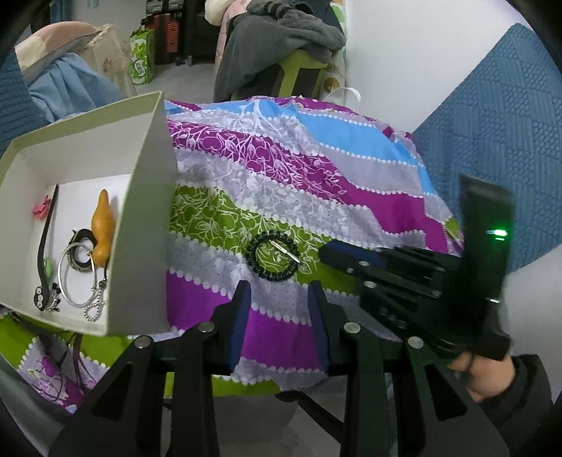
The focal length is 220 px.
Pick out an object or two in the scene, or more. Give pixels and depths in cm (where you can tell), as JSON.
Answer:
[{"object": "black strap", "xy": [41, 253]}, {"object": "patterned cloth", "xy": [281, 197], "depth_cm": 24.8}, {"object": "black coil bracelet", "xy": [273, 257]}, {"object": "orange gourd-shaped charm", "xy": [103, 229], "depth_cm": 16.2}, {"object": "silver bangle", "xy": [76, 278]}, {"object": "white box", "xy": [141, 225], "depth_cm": 11.5}]

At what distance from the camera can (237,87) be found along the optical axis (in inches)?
25.63

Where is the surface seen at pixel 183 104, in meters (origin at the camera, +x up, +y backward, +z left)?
(0.255, -0.349, 0.190)

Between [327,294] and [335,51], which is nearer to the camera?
[327,294]

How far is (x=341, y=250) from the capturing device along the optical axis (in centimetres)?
18.1

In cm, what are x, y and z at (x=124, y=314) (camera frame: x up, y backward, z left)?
(-4.2, -8.3, 7.8)

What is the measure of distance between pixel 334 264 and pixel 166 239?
152 millimetres

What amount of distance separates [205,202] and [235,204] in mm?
32

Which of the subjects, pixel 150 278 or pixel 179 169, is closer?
pixel 150 278

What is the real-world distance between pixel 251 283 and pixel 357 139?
27.7 cm

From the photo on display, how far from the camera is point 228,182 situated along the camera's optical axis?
227 mm

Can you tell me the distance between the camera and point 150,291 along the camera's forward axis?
0.418ft

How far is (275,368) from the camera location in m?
0.163

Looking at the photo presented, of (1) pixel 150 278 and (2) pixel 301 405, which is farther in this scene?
(2) pixel 301 405

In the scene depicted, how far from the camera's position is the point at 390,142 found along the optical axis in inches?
11.84

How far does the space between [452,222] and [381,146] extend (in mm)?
191

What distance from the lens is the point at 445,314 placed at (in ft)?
0.307

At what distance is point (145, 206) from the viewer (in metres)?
0.122
